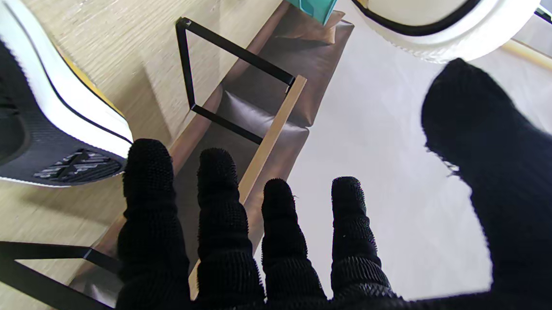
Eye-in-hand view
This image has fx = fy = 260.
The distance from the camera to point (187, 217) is 45 centimetres.
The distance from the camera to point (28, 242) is 25 centimetres.
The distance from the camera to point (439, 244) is 48 centimetres.
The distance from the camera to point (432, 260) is 46 centimetres.
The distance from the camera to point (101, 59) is 22 centimetres.
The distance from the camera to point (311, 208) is 49 centimetres.
